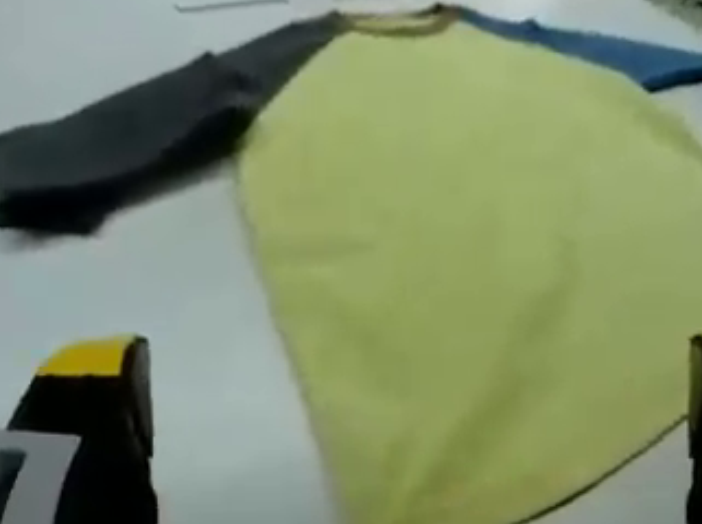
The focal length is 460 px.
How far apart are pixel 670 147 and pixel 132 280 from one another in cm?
38.3

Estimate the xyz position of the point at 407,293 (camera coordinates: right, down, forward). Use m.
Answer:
(0.026, 0.015, 0.216)

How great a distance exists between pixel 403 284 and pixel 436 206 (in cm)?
5.8

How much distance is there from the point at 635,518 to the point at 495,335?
4.21 inches

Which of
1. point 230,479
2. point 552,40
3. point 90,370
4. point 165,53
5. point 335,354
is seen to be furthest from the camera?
point 552,40

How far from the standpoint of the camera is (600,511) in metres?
0.14

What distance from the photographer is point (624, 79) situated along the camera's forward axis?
0.34 m

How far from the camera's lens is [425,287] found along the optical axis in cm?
21.8

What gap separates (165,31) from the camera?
393mm

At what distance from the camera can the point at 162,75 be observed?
1.099 feet

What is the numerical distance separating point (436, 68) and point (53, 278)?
32.2 cm

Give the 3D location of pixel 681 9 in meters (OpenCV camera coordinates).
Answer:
(2.911, -2.090, 2.863)

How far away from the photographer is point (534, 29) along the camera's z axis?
416 mm

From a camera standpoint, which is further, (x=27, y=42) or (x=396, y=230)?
(x=27, y=42)

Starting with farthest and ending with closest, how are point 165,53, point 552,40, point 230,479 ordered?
point 552,40
point 165,53
point 230,479

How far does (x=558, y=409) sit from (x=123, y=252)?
0.22 meters

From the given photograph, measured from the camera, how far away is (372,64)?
356 mm

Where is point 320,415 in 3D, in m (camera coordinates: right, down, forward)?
(-0.013, 0.062, 0.179)

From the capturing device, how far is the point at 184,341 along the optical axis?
19.8 cm

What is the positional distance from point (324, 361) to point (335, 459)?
4.4 centimetres

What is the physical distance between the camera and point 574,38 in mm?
414

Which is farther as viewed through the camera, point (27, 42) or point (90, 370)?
point (27, 42)

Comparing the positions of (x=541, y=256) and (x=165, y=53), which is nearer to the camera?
(x=541, y=256)
